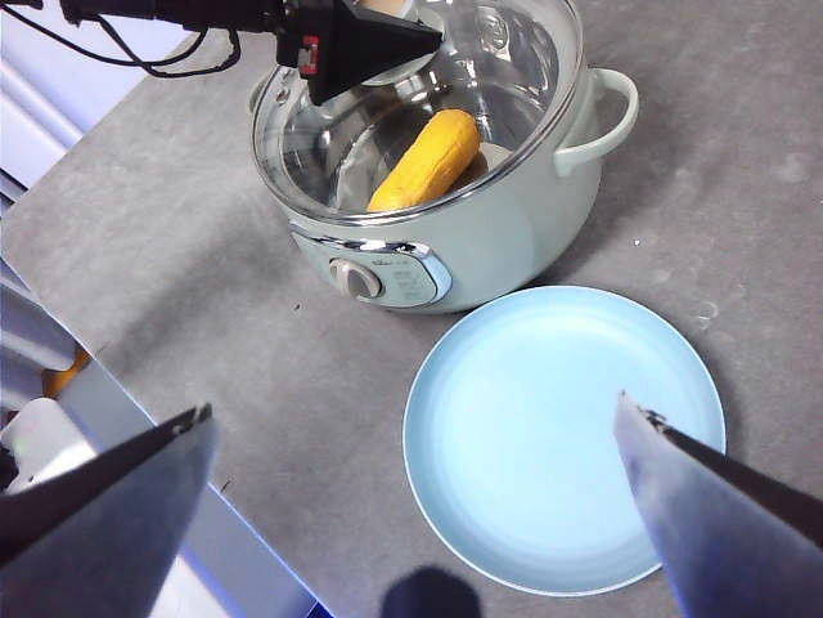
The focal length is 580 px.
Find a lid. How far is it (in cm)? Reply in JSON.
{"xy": [504, 67], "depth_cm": 46.6}
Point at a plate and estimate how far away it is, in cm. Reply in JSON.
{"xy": [518, 482], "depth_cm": 37.7}
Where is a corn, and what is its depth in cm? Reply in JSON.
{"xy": [444, 148], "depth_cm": 43.4}
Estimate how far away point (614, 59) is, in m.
0.541
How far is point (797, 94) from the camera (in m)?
0.458
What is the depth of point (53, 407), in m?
0.585
